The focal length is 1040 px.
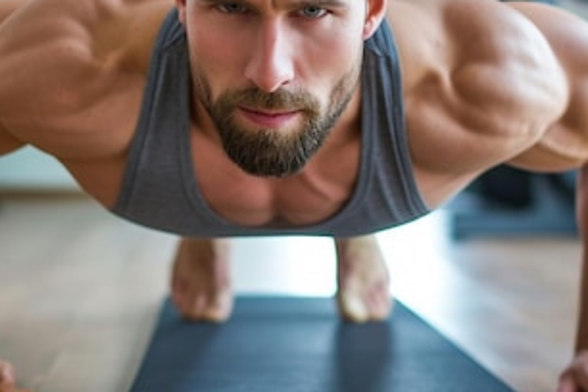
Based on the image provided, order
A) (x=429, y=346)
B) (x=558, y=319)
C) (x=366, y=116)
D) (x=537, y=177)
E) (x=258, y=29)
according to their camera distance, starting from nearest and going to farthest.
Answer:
1. (x=258, y=29)
2. (x=366, y=116)
3. (x=429, y=346)
4. (x=558, y=319)
5. (x=537, y=177)

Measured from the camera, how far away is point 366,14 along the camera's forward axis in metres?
1.23

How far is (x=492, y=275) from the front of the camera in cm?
281

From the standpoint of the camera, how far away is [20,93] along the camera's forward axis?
4.27 feet

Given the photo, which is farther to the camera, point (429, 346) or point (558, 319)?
point (558, 319)

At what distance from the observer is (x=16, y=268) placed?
2.93 meters

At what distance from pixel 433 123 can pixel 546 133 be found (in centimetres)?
18

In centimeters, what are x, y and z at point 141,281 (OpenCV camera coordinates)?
(-39, 22, 268)

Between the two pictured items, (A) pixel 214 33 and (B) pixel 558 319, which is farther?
(B) pixel 558 319

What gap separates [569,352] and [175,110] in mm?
909

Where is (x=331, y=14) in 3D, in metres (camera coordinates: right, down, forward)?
(0.04, -0.20, 1.13)

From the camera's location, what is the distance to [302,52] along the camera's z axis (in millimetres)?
1140

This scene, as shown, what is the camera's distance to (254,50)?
1123 mm

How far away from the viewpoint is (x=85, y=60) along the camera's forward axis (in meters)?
1.31

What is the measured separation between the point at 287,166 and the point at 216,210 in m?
0.22

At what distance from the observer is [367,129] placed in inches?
52.5

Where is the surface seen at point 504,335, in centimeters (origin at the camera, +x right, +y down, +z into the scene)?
(40, 26, 200)

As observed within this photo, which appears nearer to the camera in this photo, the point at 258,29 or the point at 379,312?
the point at 258,29

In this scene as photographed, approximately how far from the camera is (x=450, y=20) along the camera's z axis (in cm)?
141

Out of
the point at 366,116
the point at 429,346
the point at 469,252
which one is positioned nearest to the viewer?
the point at 366,116

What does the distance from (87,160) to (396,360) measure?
23.1 inches

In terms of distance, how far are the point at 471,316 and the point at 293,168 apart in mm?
1081

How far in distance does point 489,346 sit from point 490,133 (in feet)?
2.10
